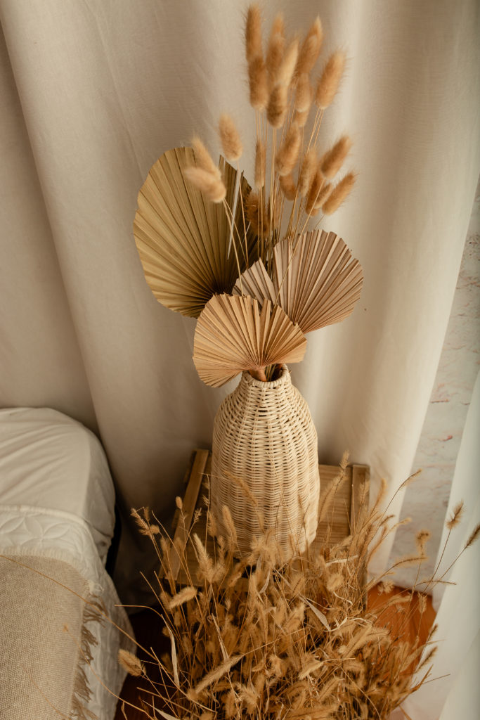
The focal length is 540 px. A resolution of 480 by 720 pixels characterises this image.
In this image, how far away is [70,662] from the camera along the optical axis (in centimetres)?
92

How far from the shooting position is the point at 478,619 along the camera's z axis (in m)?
0.77

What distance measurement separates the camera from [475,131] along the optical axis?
804mm

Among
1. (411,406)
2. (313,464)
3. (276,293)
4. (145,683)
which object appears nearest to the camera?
(276,293)

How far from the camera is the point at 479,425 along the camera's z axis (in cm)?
90

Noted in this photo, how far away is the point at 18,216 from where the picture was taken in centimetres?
105

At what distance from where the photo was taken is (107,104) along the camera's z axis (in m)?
0.88

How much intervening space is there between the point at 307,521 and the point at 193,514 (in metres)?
0.27

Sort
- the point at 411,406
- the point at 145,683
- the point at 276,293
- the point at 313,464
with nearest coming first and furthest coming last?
1. the point at 276,293
2. the point at 313,464
3. the point at 411,406
4. the point at 145,683

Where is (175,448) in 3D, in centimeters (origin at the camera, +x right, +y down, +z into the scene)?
(-16, 21, 131)

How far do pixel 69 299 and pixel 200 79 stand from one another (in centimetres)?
47

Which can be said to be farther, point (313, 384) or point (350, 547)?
point (313, 384)

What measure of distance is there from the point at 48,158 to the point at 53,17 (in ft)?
0.67

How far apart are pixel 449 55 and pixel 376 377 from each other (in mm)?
562

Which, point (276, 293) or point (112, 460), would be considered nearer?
point (276, 293)

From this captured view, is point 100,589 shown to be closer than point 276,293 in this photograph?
No

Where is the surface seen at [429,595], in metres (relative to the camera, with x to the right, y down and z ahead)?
(0.51, 0.63, 1.47)

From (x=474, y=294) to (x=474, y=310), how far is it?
34 millimetres

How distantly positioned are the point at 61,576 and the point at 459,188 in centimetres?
94

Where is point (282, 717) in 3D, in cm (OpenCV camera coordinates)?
(6, 51, 77)

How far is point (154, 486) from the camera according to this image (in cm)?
137

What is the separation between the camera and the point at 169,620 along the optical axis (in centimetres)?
88

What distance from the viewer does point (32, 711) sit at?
818 mm
